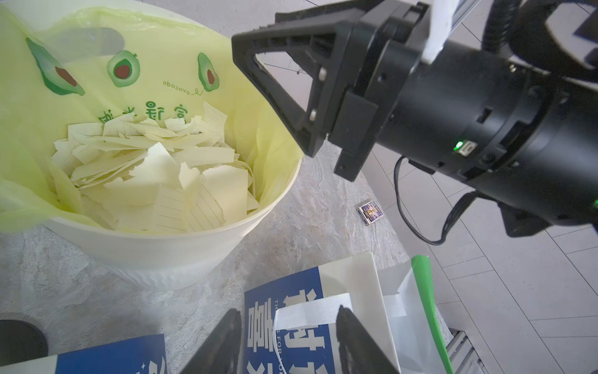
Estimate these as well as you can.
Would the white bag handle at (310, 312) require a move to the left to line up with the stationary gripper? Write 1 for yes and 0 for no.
1
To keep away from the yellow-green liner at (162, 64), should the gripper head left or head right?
right
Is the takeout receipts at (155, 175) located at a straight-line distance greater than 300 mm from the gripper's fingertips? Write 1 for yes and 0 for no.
0
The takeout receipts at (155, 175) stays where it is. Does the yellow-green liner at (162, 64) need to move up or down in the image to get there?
down
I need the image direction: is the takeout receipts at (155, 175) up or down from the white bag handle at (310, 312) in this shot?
up
